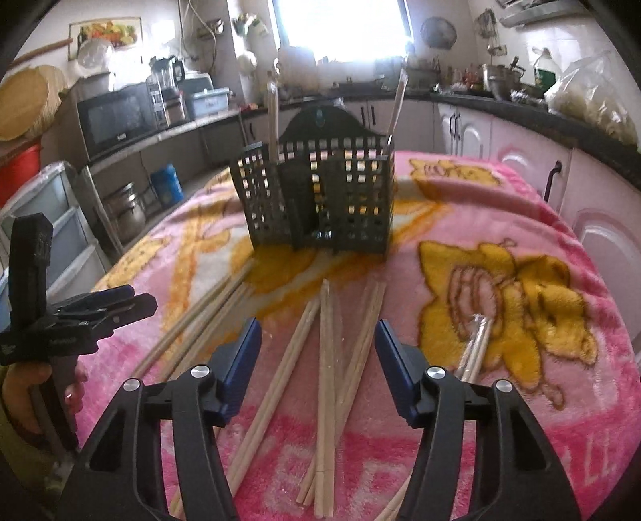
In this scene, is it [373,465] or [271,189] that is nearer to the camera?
[373,465]

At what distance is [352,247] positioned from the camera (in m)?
0.268

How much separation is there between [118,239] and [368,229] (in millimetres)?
955

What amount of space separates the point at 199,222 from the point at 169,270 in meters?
0.139

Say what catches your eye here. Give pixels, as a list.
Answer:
- microwave (116, 116)

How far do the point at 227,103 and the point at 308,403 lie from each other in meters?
1.756

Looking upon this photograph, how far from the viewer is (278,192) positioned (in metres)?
0.256

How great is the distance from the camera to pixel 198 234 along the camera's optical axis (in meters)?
0.377

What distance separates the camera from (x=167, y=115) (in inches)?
34.21

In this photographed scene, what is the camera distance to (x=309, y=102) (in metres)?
1.310

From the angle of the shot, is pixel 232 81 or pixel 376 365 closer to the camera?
pixel 376 365

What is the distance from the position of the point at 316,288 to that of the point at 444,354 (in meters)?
0.134

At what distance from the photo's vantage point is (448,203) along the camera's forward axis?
336mm

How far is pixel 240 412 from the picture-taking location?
0.482 ft

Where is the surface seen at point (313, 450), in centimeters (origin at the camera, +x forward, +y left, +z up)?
(12.2, 0.4, -11.7)

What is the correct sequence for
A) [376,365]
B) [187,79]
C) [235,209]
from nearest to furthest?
[376,365], [235,209], [187,79]

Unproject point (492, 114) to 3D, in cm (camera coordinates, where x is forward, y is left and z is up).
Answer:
(50.4, -52.7, 45.2)

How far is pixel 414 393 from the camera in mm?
68
